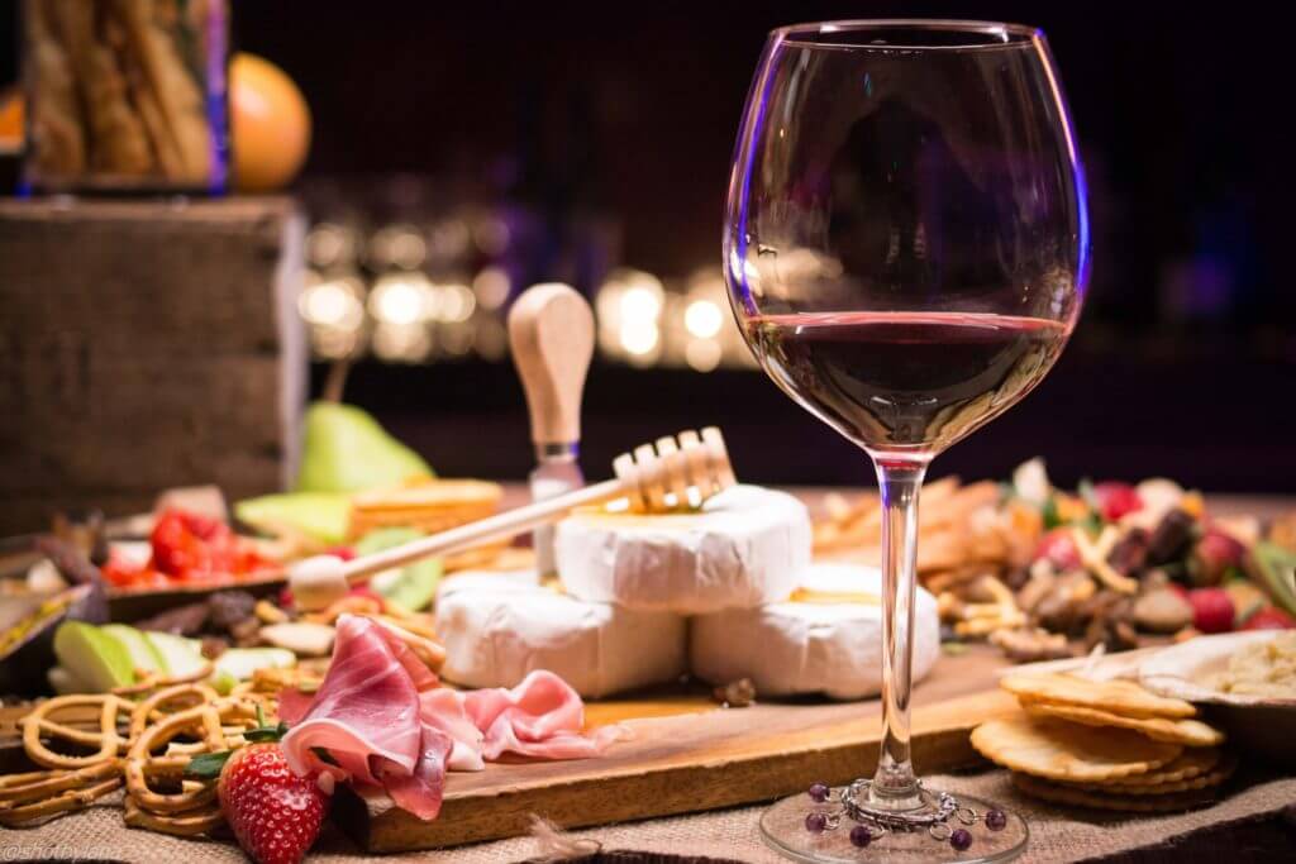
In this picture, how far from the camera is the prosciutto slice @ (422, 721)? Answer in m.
0.686 meters.

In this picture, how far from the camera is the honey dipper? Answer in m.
0.771 meters.

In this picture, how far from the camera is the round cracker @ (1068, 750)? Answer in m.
0.689 meters.

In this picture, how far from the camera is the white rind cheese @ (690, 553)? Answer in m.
0.741 meters.

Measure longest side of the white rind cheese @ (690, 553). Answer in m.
0.080 meters.

